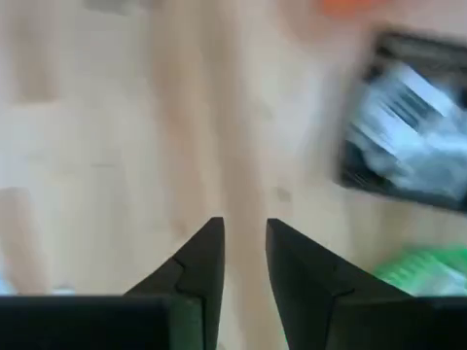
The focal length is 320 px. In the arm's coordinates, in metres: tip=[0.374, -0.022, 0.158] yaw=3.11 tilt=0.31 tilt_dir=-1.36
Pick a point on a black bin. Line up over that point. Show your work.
Black bin: at (434, 146)
Spot straight below the gripper: (244, 186)
Gap right in the image ≈ 0.143 m
Gap up in the image ≈ 0.035 m
Image right, in the arm's axes = (cos(yaw), sin(yaw)) = (cos(3.11), sin(3.11)) = (-1.000, 0.032)
Image up, in the arm's axes = (-sin(yaw), cos(yaw)) = (-0.032, -1.000)
Move = gap right × image right + gap up × image up = 0.143 × (-1.000, 0.032) + 0.035 × (-0.032, -1.000) = (-0.144, -0.030) m
New position = tip + move = (0.374, -0.022) + (-0.144, -0.030) = (0.230, -0.052) m
Length of the move = √((-0.144)² + (-0.030)²) = 0.147 m
Already lined up (within 0.02 m)? 0.147 ≥ 0.02, so no
